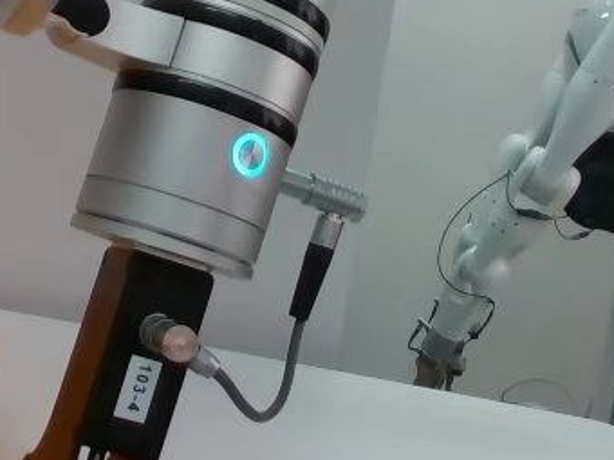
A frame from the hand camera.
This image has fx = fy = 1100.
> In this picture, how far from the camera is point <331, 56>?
The distance between the lens and point <331, 56> is 30.4 in.
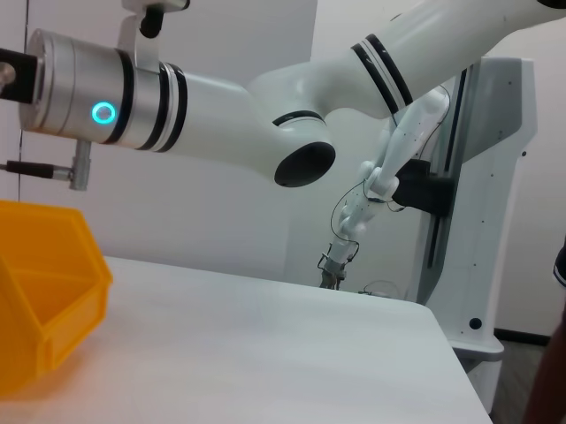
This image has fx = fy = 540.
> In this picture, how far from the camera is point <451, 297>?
The distance between the lens and point <451, 297> is 79.7 in.
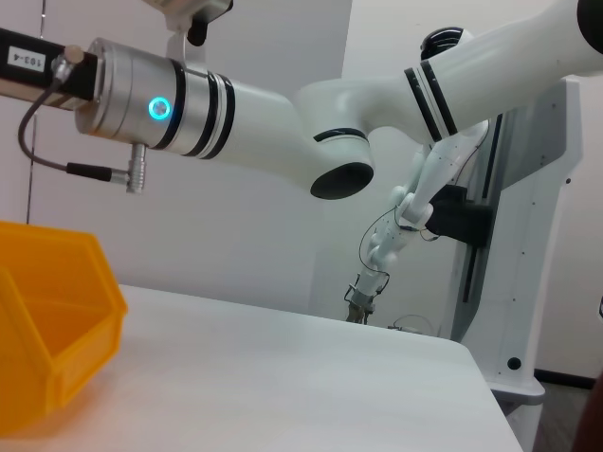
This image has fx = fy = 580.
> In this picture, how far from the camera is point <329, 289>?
The distance between the lens and point <329, 289> is 112.8 in.
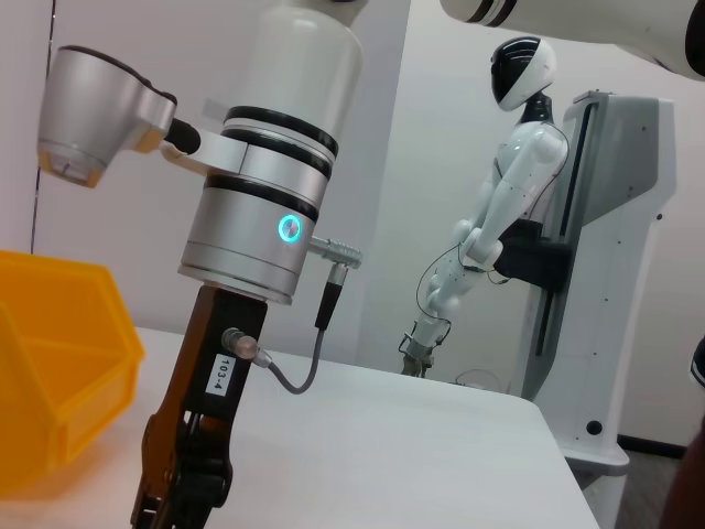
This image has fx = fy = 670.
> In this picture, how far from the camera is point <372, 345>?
The distance between the lens and point <372, 345> is 113.5 in.
